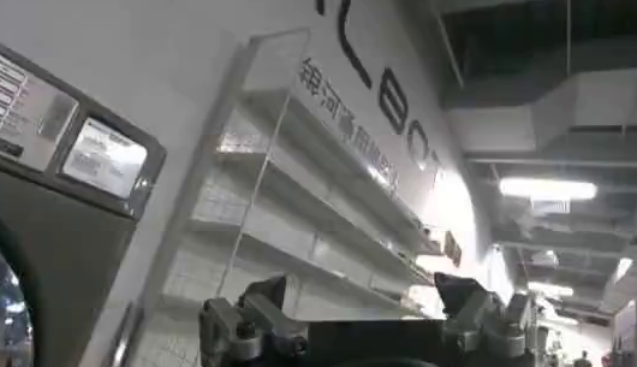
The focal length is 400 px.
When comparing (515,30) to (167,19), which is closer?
(167,19)

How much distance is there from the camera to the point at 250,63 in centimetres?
194.4

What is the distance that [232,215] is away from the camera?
1917mm

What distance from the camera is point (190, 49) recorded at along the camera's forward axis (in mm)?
1814

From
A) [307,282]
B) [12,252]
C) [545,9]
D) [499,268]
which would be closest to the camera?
[12,252]

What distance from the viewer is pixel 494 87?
15.802 ft

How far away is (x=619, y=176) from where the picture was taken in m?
5.96

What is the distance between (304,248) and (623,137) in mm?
5302

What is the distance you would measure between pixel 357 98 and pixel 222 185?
5.187ft

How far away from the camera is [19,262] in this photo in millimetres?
530

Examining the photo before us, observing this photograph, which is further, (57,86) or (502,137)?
(502,137)

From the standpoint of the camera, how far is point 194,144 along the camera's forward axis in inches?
73.20

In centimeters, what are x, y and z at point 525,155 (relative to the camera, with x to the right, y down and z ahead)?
(314.3, -41.7, 581.8)

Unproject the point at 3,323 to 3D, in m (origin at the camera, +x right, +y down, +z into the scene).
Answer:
(-0.395, 0.175, 0.521)

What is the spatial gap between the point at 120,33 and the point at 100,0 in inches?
4.68

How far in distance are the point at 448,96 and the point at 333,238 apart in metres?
3.12

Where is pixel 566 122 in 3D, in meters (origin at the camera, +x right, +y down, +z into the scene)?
(3.412, -0.841, 5.231)

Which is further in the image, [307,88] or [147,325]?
[307,88]

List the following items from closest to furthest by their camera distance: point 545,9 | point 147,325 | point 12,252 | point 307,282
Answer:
1. point 12,252
2. point 147,325
3. point 307,282
4. point 545,9

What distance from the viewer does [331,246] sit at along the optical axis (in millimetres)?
2861

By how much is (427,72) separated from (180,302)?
366.9cm

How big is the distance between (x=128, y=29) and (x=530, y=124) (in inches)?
180.69

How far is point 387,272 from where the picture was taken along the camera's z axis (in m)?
3.66
